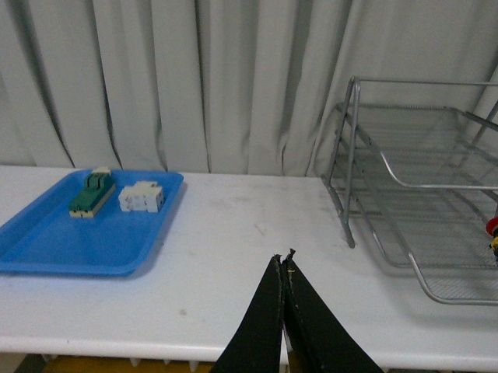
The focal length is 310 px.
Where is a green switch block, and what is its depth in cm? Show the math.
Position in the image: (92, 193)
Edges: (76, 217), (110, 171)
Span in pixels = √((110 - 76)² + (217 - 171)²) = 57 px
Physical span ≈ 12.1 cm
Depth = focal length · physical span / span in pixels = 310 · 12.1 / 57 = 65.8 cm
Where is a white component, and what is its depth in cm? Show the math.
Position in the image: (142, 196)
Edges: (119, 195), (163, 197)
Span in pixels = √((163 - 119)² + (197 - 195)²) = 44 px
Physical span ≈ 8.4 cm
Depth = focal length · physical span / span in pixels = 310 · 8.4 / 44 = 59.2 cm
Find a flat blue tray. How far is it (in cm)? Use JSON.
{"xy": [47, 249], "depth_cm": 51.1}
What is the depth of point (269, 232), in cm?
57.4
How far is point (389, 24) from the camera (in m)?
0.568
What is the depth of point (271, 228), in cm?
58.4
